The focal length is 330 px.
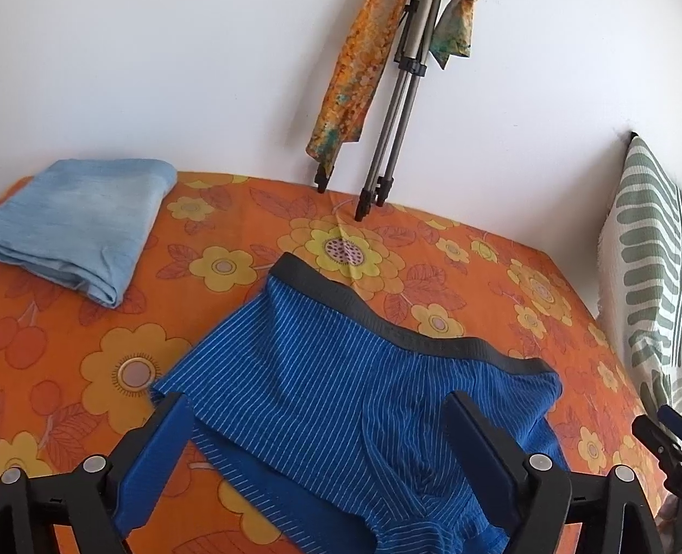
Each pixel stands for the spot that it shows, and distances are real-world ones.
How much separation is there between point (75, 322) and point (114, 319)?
42 mm

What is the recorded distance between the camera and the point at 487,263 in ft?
1.834

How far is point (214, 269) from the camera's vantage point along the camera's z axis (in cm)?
34.3

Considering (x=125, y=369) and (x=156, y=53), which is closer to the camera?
(x=125, y=369)

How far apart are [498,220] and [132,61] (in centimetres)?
75.3

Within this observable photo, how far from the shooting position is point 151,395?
20.9cm

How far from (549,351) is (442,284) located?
198 mm

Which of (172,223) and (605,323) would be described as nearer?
(172,223)

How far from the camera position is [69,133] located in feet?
1.284

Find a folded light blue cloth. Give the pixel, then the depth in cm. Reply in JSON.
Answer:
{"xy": [75, 228], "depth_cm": 28.4}

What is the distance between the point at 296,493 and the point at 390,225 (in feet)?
1.414

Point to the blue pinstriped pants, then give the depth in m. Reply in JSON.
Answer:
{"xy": [352, 402], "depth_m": 0.261}

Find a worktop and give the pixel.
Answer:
(26, 375)

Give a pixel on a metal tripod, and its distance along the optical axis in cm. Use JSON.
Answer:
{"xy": [401, 87], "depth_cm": 39.6}

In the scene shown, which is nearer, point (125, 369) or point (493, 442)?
point (493, 442)

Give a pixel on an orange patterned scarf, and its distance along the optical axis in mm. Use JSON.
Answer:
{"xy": [357, 65], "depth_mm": 407}

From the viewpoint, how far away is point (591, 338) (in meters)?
0.511

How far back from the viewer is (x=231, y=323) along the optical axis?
283 mm

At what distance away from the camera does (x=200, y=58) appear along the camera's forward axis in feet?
1.264

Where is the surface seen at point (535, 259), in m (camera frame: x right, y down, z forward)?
(0.455, -0.048, 0.684)

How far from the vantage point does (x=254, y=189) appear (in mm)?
506

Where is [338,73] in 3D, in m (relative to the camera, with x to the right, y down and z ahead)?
(0.000, -0.289, 0.410)
